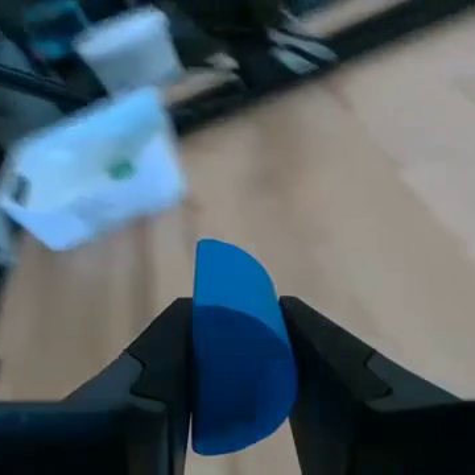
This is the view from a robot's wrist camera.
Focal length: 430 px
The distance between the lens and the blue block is 7.7 centimetres.
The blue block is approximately 1.8 centimetres in width.
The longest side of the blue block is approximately 4.3 centimetres.
